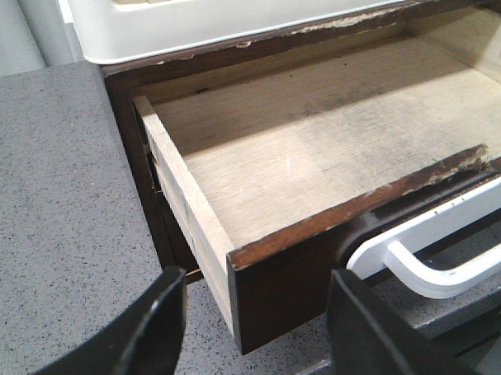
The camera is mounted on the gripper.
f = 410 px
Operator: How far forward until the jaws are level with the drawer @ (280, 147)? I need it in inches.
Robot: 8.1 in.
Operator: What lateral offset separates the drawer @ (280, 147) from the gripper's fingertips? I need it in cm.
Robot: 2.0 cm to the right.
